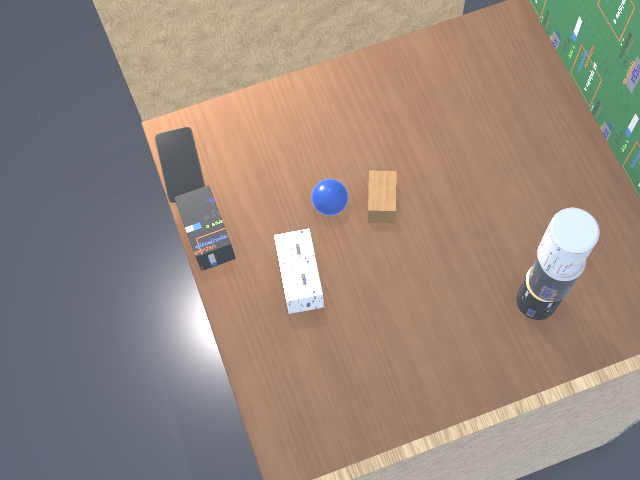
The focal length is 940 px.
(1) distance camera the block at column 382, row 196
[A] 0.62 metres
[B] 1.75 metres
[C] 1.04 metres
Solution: B
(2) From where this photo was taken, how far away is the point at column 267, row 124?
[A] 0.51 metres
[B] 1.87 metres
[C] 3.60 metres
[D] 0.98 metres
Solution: B
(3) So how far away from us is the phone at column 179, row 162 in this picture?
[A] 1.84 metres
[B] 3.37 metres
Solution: A
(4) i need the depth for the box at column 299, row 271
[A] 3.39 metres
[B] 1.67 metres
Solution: B
